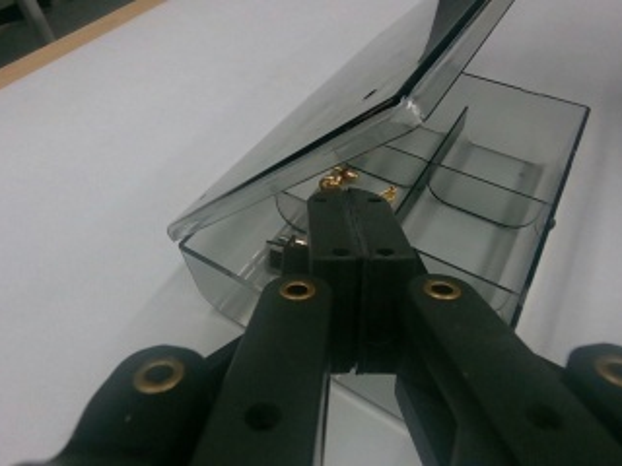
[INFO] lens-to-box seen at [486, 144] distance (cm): 26.5
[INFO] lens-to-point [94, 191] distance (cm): 25.2
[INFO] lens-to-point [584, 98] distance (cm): 30.5
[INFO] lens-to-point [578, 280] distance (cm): 20.4
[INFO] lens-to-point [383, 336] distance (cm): 8.3
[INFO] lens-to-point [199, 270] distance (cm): 17.0
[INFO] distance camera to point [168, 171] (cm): 26.1
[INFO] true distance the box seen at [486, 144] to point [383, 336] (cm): 22.0
